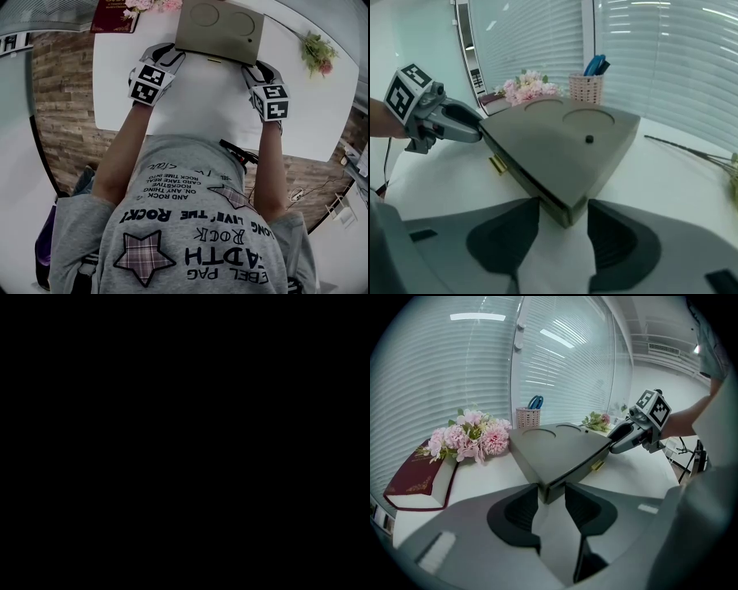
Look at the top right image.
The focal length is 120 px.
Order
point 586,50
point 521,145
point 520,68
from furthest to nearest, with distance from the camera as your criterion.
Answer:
point 520,68, point 586,50, point 521,145

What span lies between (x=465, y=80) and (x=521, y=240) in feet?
7.00

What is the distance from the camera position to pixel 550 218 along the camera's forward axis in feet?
0.43

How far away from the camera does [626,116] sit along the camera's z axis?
177 mm

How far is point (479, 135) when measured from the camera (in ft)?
0.72

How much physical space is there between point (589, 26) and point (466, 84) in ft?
6.46

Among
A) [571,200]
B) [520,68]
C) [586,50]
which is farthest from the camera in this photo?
[520,68]

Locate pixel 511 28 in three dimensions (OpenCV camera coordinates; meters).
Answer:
(-0.218, -0.557, 0.430)

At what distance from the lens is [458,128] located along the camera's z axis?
18.8cm

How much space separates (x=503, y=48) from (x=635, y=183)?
81.7cm

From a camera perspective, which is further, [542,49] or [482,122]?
[542,49]

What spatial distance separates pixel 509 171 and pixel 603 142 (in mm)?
138

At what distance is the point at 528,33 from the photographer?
38.6cm

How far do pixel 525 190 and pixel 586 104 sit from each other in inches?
7.41

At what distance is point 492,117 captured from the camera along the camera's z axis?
0.701 ft

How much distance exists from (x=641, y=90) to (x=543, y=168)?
318 mm

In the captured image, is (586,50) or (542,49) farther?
(542,49)

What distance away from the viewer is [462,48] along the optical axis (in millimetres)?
1215

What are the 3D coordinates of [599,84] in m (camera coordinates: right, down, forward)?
(0.103, -0.140, 0.246)

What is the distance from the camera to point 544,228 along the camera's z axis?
12.3 centimetres

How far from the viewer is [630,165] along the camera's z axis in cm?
16.4

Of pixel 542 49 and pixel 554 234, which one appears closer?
pixel 554 234

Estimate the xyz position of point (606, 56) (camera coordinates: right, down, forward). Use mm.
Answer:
(140, -247, 267)
